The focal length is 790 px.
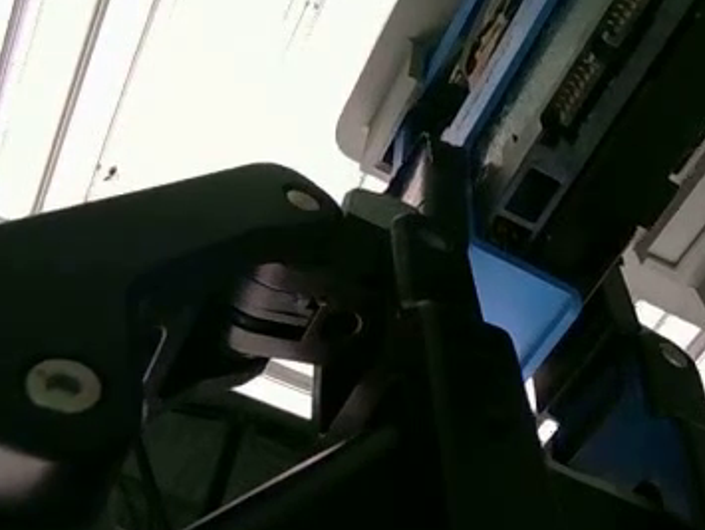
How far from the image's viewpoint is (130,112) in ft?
0.948

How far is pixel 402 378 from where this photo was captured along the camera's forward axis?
90 millimetres

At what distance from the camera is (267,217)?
4.01 inches

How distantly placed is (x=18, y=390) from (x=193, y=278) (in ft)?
0.091

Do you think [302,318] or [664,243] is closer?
[302,318]

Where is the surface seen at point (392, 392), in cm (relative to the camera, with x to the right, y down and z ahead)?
(0.5, 1.5, 9.2)

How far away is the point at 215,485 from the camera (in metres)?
1.359

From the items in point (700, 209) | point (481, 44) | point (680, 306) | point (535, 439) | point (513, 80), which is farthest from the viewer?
point (680, 306)

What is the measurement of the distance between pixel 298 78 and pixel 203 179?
0.587ft

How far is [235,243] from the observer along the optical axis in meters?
0.097

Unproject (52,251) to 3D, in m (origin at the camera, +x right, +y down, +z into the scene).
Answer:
(-0.030, -0.001, 0.084)

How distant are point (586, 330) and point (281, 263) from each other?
0.057m

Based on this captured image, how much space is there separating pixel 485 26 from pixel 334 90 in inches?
3.83

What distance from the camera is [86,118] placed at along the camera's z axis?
0.292 metres

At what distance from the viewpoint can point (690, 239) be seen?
0.897ft

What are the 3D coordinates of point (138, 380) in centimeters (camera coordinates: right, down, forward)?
(-1.9, 1.0, 7.4)

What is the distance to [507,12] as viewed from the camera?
0.174 m

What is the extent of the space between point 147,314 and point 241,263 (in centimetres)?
1.4

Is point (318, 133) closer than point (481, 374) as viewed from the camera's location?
No

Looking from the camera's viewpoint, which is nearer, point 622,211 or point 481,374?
point 481,374

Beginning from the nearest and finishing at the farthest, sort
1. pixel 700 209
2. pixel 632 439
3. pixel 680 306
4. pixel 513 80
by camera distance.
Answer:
pixel 632 439 → pixel 513 80 → pixel 700 209 → pixel 680 306

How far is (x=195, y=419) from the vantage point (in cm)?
142.0
